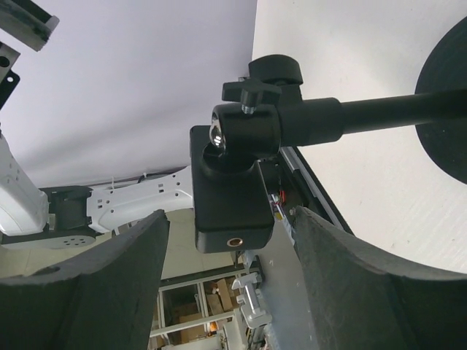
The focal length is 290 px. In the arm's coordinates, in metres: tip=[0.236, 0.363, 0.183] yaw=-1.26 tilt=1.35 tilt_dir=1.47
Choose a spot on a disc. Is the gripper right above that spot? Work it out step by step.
Disc: at (446, 65)
Going straight down, the gripper lands: right of the image
Offset right in the image: about -0.042 m
Offset up in the image: about 0.064 m
Image right, in the arm's axes = (cos(yaw), sin(yaw)) = (cos(-1.26), sin(-1.26)) = (0.306, -0.952)
Image up, in the arm's axes = (-sin(yaw), cos(yaw)) = (0.952, 0.306)
Move = offset right * image right + offset up * image up = -0.042 * (0.306, -0.952) + 0.064 * (0.952, 0.306) = (0.048, 0.060) m
Goal = tip + move = (0.236, 0.363) + (0.048, 0.060) = (0.284, 0.423) m
Distance to move = sqrt(0.048^2 + 0.060^2) = 0.077 m
Lined up (within 0.02 m)? 0.077 >= 0.02, so no
